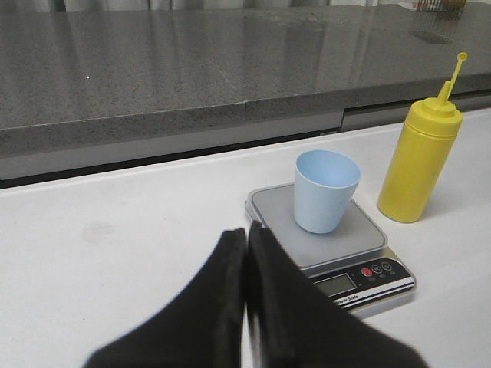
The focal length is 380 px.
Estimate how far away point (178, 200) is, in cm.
55.0
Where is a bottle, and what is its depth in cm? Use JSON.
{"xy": [433, 120], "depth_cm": 45.7}
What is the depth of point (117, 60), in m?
0.72
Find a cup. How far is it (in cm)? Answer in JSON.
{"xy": [327, 175], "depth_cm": 46.2}
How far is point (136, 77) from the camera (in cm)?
66.4
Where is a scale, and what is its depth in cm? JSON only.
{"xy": [350, 262], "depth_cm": 44.4}
